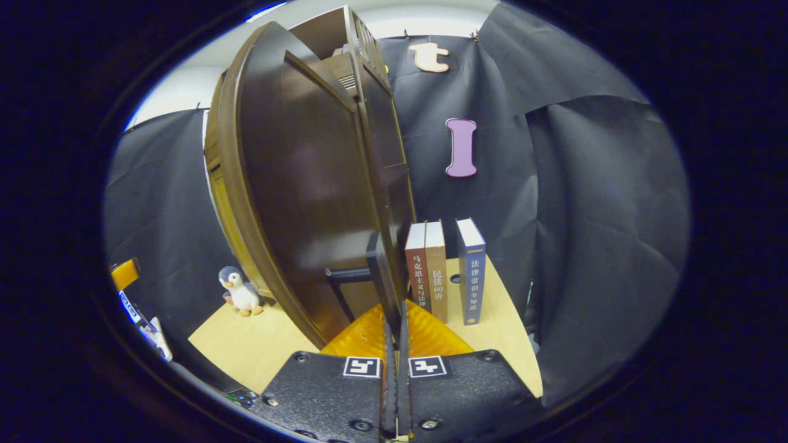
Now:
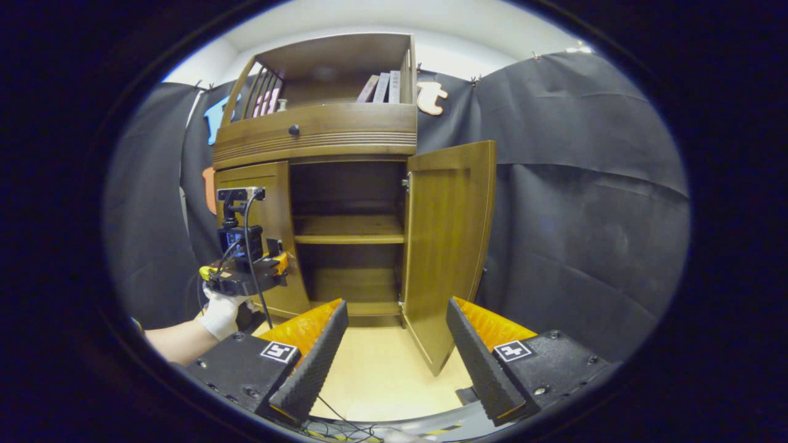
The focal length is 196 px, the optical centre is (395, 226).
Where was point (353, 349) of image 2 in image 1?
hidden
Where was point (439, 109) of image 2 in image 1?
[445, 66]
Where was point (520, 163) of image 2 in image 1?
[555, 103]
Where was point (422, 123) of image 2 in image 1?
[428, 82]
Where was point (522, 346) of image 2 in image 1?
on the gripper
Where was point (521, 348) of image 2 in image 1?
on the gripper
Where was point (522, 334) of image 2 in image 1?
on the gripper
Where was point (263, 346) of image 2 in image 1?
on the gripper
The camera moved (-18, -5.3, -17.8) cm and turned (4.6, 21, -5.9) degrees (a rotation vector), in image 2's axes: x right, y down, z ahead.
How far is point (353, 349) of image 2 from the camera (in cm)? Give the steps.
Same point in image 1: hidden, so can't triangulate
Depth ≈ 47.4 cm
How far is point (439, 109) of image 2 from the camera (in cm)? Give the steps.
Same point in image 1: (445, 66)
Lens distortion: too large to triangulate
Depth ≈ 95.0 cm
